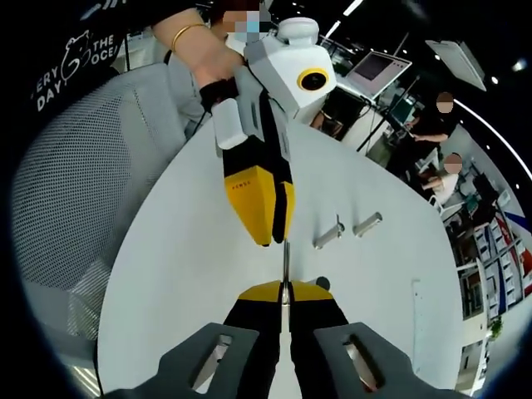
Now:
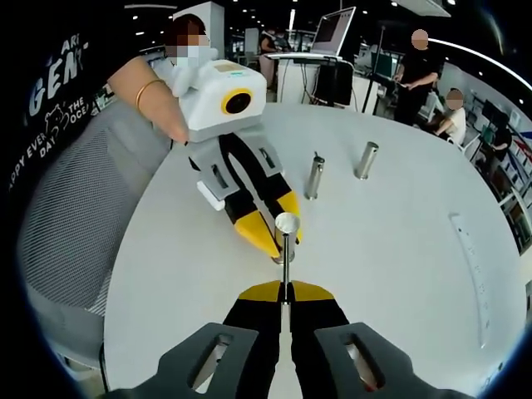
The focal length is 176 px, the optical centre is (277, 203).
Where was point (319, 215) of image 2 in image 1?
[320, 264]
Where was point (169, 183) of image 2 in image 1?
[186, 186]
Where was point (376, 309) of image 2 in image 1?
hidden
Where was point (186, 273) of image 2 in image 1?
[203, 295]
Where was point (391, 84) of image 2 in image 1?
[400, 127]
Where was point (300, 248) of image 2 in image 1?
hidden
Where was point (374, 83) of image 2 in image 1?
[385, 122]
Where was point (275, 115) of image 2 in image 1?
[298, 140]
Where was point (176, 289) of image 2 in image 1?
[192, 309]
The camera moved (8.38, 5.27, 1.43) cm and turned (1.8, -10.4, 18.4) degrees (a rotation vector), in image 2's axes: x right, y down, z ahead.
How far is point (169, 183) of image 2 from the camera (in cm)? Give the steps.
In image 1: (186, 186)
Lens distortion: too large to triangulate
Estimated depth ≈ 25.1 cm
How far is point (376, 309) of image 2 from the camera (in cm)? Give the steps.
In image 1: hidden, so can't triangulate
Estimated depth ≈ 14.1 cm
